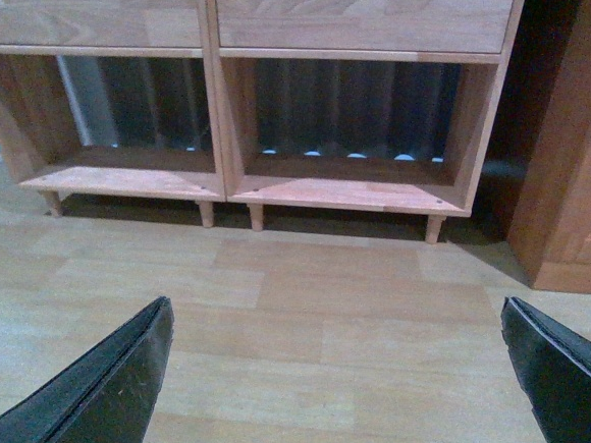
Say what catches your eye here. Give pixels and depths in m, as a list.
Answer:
- orange-toned wooden cabinet (582, 146): 0.733 m

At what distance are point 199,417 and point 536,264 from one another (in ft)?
2.475

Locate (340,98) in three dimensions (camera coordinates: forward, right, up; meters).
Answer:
(1.225, 0.137, 0.374)

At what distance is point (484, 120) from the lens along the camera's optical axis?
34.18 inches

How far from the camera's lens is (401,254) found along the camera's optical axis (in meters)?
0.983

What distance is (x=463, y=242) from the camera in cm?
102.1

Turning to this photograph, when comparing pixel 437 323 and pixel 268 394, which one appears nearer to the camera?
pixel 268 394

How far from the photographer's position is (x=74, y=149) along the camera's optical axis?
1.295m

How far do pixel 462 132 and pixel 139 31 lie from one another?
2.565 feet

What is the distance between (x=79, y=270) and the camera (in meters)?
0.938

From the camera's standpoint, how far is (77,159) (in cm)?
124.7

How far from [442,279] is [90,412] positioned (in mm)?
918

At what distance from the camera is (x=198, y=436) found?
0.612 m

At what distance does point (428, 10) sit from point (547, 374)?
817 mm

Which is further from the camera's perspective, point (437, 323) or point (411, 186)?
point (411, 186)

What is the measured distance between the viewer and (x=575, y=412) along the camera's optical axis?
0.077 meters

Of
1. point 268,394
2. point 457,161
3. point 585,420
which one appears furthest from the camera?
point 457,161

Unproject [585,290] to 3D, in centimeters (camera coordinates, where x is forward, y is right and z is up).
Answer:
(86.8, 63.3, -15.2)
